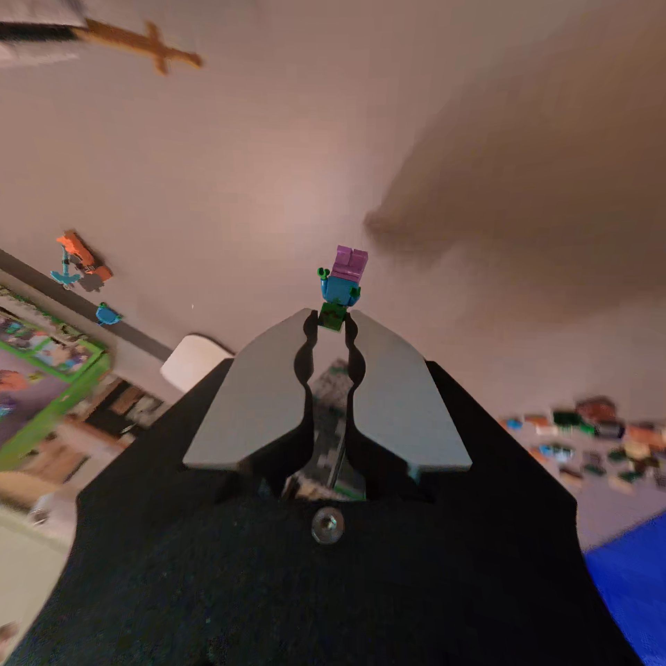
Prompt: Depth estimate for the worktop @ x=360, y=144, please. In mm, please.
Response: About 129 mm.

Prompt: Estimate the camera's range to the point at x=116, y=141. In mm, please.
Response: Around 166 mm.

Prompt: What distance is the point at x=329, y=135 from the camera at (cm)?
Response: Its depth is about 13.1 cm.

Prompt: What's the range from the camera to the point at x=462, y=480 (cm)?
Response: Its depth is about 6.0 cm.

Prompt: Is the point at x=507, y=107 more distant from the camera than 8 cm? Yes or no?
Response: yes

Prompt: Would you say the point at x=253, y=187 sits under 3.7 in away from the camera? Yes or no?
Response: no

